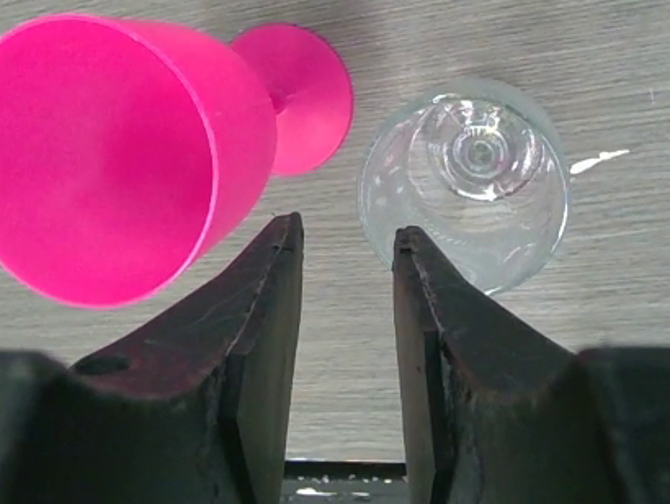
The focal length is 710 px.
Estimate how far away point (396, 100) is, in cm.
33.7
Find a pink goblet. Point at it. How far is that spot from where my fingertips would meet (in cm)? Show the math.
Where the fingertips would meet: pixel (344, 236), depth ≈ 14.9 cm
Pink goblet: pixel (131, 121), depth ≈ 25.7 cm
Ahead = object depth - fingertip depth = 25.7 - 14.9 = 10.8 cm
Right of the fingertips ≈ -8.0 cm
Down from the fingertips ≈ -2.9 cm
Straight-line distance = √(ahead² + right² + down²) = √(10.8² + (-8.0)² + (-2.9)²) = 13.7 cm
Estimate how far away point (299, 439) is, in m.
0.382
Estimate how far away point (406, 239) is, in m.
0.127
